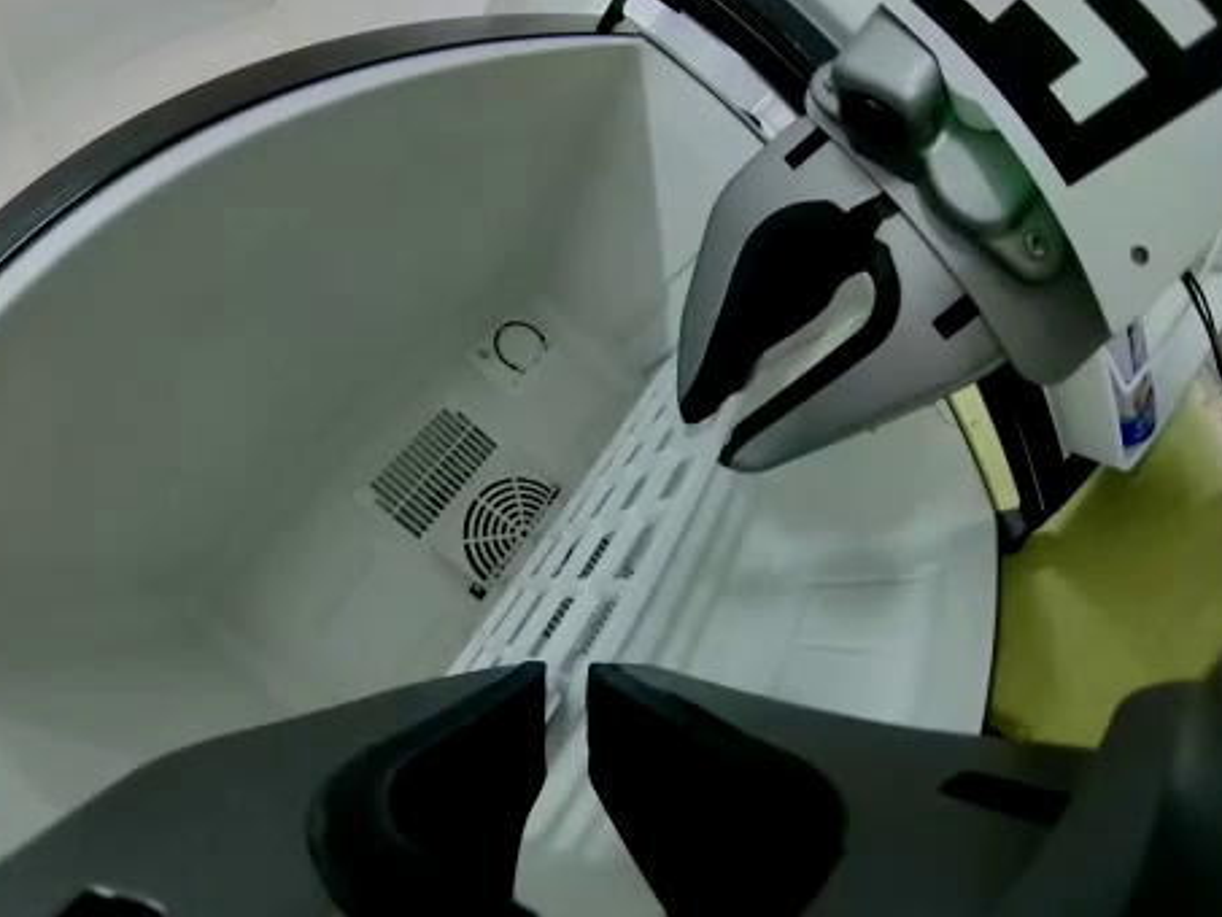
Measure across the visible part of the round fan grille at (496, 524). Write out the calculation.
True span ≈ 7.4 cm
Opposite edges: (469, 563), (530, 477)
Apparent span = √((530 - 469)² + (563 - 477)²) = 105 px
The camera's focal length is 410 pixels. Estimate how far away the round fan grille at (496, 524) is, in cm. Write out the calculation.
Distance from the camera = focal length · true span / apparent span = 410 · 7.4 / 105 = 28.9 cm
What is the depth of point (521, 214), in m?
0.219
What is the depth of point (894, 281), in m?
0.089
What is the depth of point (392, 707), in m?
0.064
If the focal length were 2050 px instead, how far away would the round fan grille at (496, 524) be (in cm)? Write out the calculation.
Distance from the camera = focal length · true span / apparent span = 2050 · 7.4 / 105 = 144.5 cm
